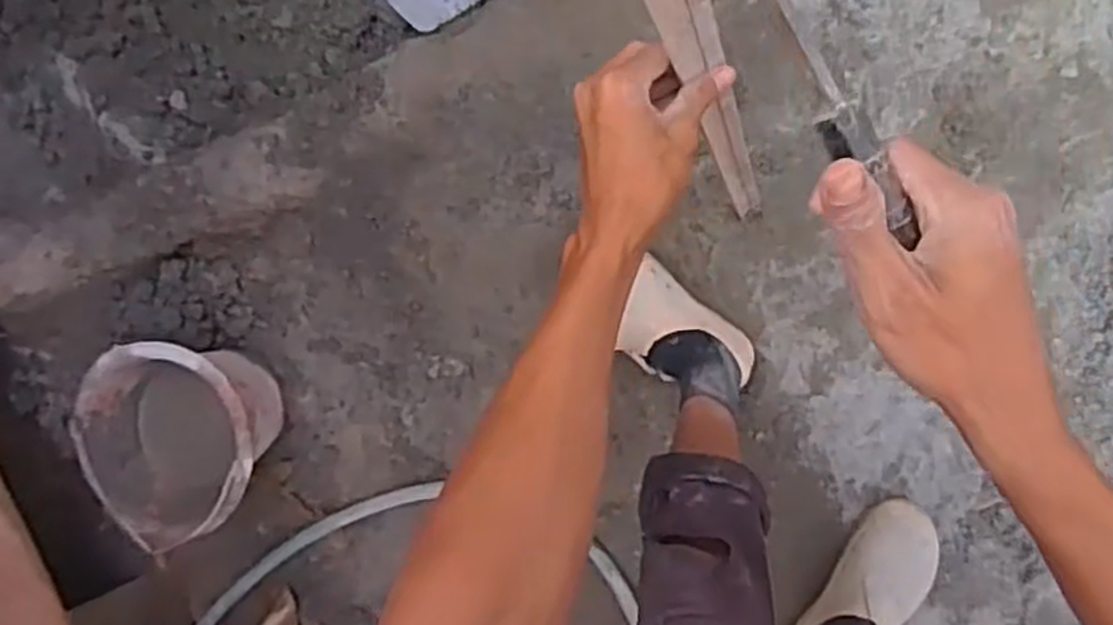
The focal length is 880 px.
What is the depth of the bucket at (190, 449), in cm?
117.8
